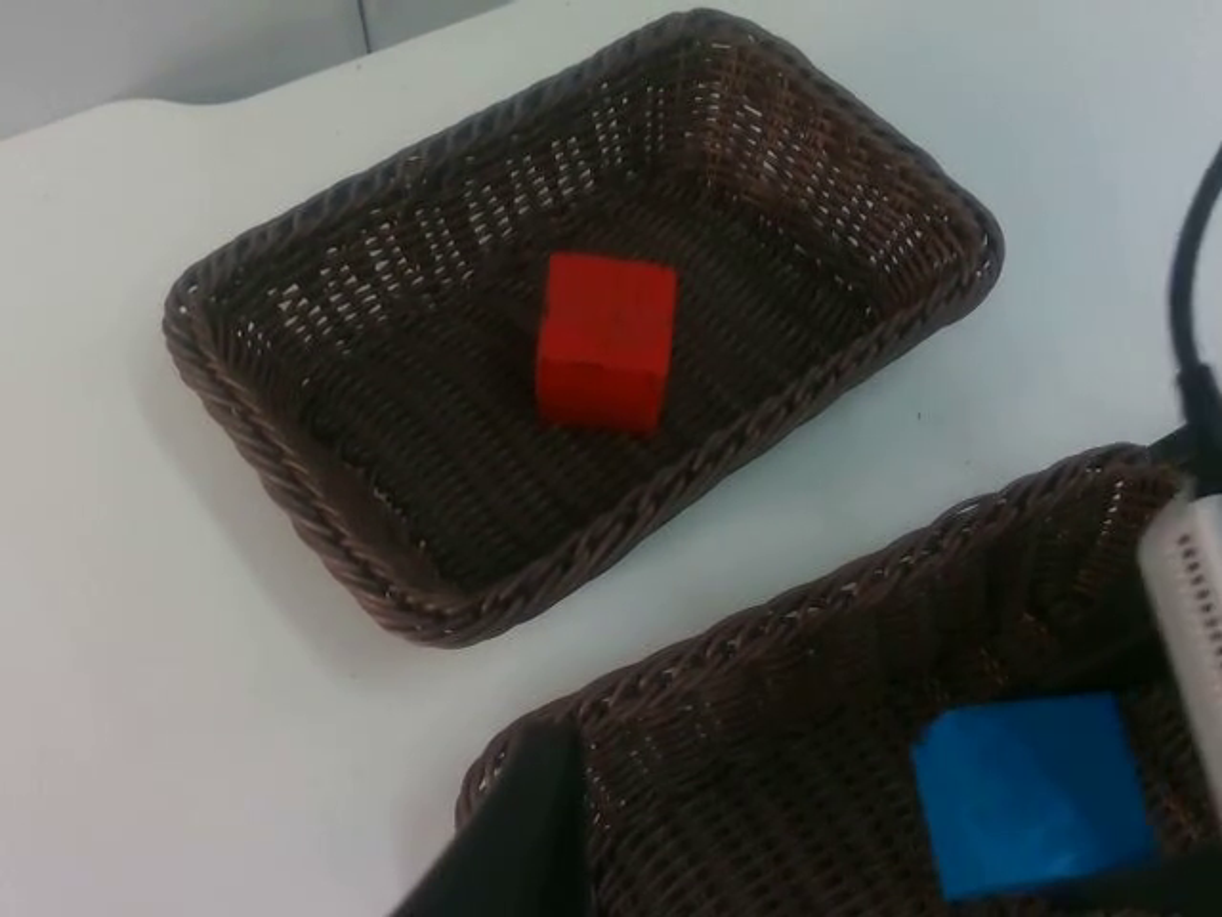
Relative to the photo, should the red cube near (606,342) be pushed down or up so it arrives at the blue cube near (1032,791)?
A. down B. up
A
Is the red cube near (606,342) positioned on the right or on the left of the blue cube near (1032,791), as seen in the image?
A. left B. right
A
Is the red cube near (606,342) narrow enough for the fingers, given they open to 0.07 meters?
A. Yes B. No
A
